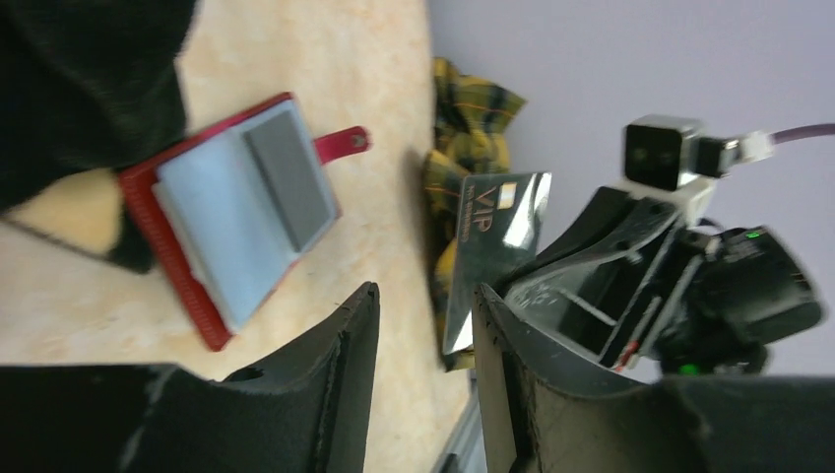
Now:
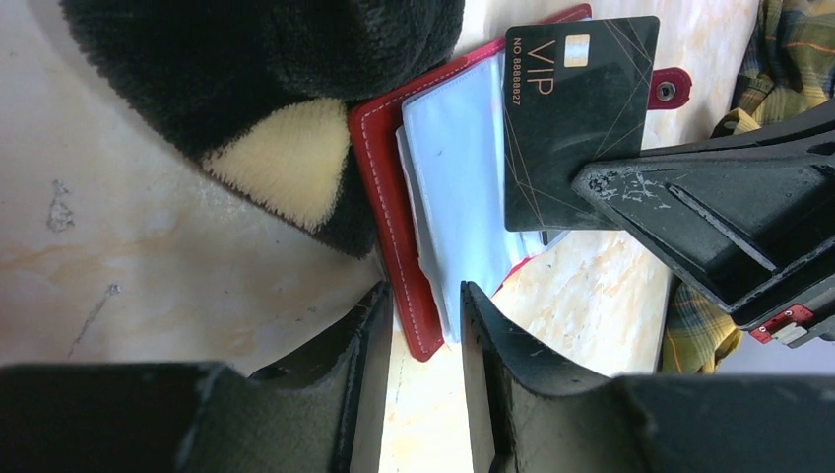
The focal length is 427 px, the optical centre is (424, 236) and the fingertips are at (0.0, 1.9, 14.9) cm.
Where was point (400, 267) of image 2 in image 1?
[182, 279]
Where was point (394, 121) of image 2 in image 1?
[154, 179]
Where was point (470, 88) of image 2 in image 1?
[210, 152]
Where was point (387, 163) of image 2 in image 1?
[156, 206]
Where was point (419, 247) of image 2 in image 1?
[193, 264]
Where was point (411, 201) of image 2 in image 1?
[178, 232]
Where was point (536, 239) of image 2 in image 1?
[291, 249]
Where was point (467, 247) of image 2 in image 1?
[232, 259]
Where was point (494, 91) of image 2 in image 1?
[230, 152]
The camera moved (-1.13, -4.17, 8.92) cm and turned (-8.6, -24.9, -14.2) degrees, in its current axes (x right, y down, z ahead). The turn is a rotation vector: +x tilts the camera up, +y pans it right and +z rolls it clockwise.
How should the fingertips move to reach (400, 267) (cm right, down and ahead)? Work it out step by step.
In image 1: (182, 279)
Lens distortion: small
Without the rotation = (182, 279) rotated by (8.6, 24.9, 14.2) degrees = (392, 181)
Disparity in y = 181 - 267 = -86 px
Pixels from centre = 181 - 236 = -55 px
Depth = (focal length * move down - pixels from centre * move ahead) / disparity = (427 * (-4.17) - (-55) * 8.92) / (-86) = (-1780.59 - (-490.6)) / (-86) = -1289.99 / (-86) = 15.0 cm
Right of the camera = (x - centre x) * depth / focal length = (400 - 424) * 15.0 / 427 = -0.8 cm
Down from the camera = (y - centre y) * depth / focal length = (267 - 236) * 15.0 / 427 = 1.1 cm
From the fingertips = (right, down, depth) - fingertips = (-0.8, 1.1, 15.0) - (0.0, 1.9, 14.9) = (-0.8, -0.8, 0.1) cm
Between the fingers? maybe
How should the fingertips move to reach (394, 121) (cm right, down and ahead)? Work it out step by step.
In image 1: (154, 179)
Lens distortion: small
Without the rotation = (154, 179) rotated by (8.6, 24.9, 14.2) degrees = (388, 88)
Disparity in y = 88 - 121 = -33 px
Pixels from centre = 88 - 236 = -148 px
Depth = (focal length * move down - pixels from centre * move ahead) / disparity = (427 * (-4.17) - (-148) * 8.92) / (-33) = (-1780.59 - (-1320.16)) / (-33) = -460.43 / (-33) = 14.0 cm
Right of the camera = (x - centre x) * depth / focal length = (394 - 424) * 14.0 / 427 = -1.0 cm
Down from the camera = (y - centre y) * depth / focal length = (121 - 236) * 14.0 / 427 = -3.8 cm
From the fingertips = (right, down, depth) - fingertips = (-1.0, -3.8, 14.0) - (0.0, 1.9, 14.9) = (-1.0, -5.7, -0.9) cm
Between the fingers? no
